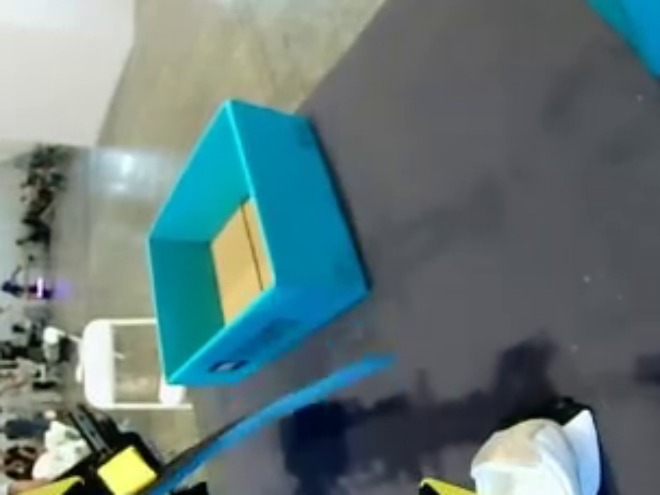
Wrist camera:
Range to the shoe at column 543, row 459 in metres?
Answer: 0.28 metres
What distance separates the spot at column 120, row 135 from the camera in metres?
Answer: 4.79 metres
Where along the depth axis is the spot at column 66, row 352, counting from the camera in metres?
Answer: 4.12 metres
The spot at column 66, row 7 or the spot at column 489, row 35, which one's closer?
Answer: the spot at column 489, row 35
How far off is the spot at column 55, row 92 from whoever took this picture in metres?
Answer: 4.91 metres
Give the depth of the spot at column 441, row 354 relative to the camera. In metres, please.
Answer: 0.47 metres
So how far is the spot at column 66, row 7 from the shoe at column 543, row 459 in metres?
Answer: 6.23 metres
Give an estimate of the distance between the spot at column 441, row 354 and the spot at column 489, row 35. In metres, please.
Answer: 0.35 metres
